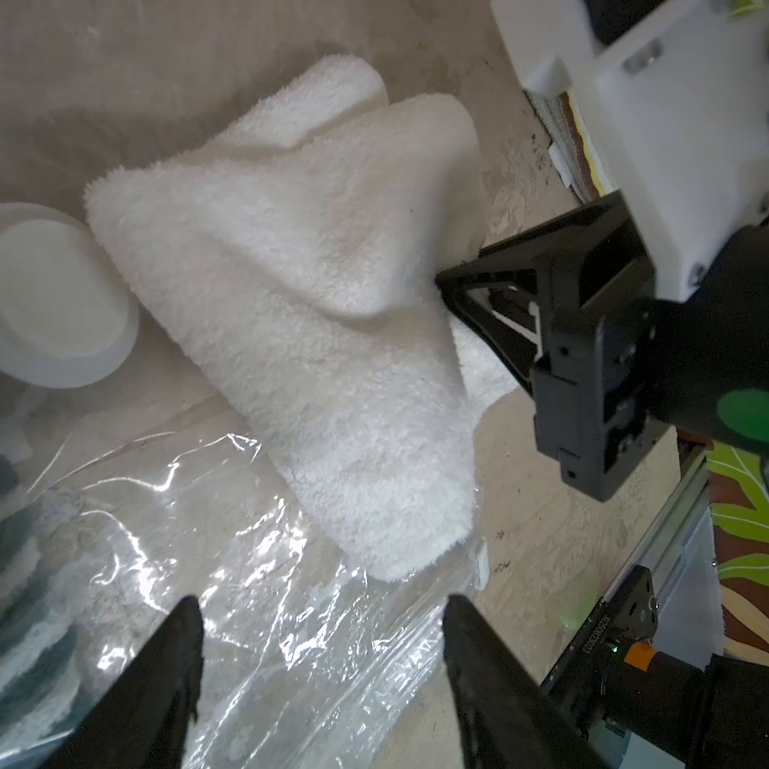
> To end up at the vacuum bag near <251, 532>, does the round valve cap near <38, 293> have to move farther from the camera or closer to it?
Farther
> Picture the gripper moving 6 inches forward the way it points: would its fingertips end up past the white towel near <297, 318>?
Yes
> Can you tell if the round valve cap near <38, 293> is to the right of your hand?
No
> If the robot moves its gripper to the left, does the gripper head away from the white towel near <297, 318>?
No
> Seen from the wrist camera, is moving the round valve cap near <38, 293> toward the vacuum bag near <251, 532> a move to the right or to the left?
Right
